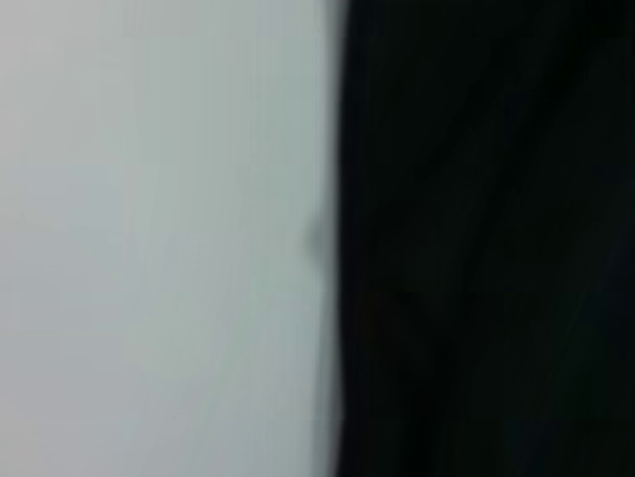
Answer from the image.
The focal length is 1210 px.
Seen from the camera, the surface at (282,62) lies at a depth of 0.214 m.
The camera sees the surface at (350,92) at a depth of 0.224 m.
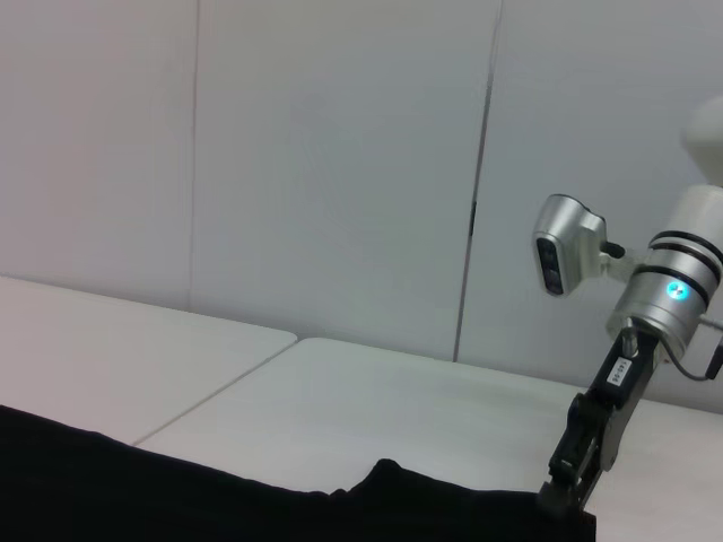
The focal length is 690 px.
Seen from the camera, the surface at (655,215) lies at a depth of 0.775 m.
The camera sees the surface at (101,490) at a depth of 0.500 m.
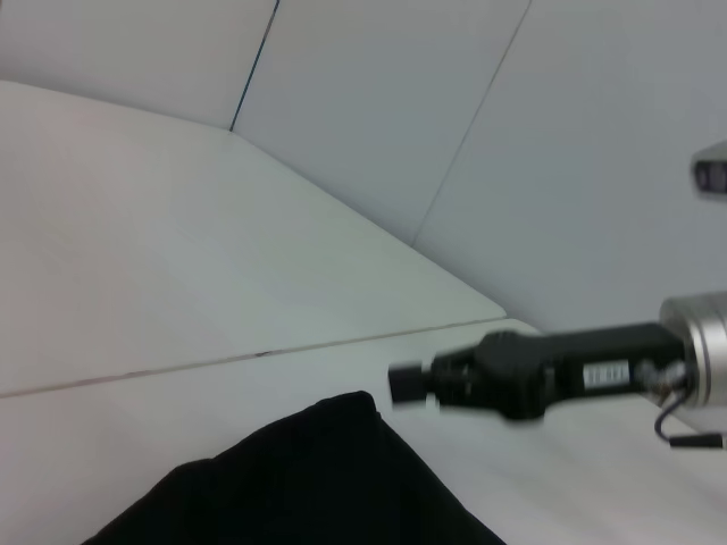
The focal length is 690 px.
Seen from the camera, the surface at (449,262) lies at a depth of 0.979 m.
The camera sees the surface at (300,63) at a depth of 1.095 m.
